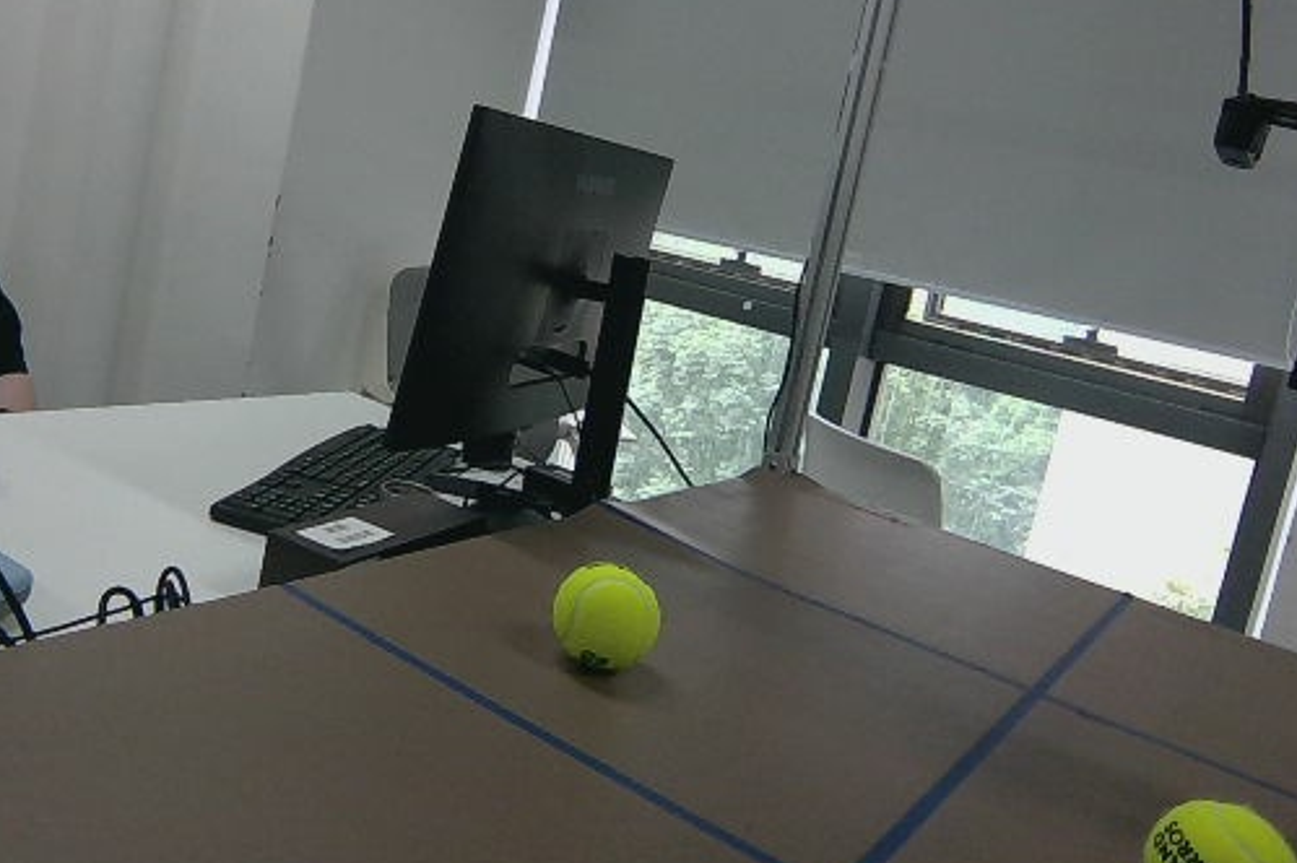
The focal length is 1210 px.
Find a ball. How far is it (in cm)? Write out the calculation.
Location: (609, 617)
Endpoints: (565, 577), (643, 654)
Span in the image = sqrt((643 - 565)^2 + (654 - 577)^2) = 110 px
Actual span ≈ 6.8 cm
Depth = focal length * actual span / span in the image = 1210 * 6.8 / 110 = 74.8 cm
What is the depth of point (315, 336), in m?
2.52
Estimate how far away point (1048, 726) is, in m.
0.83
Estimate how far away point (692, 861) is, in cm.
58.1
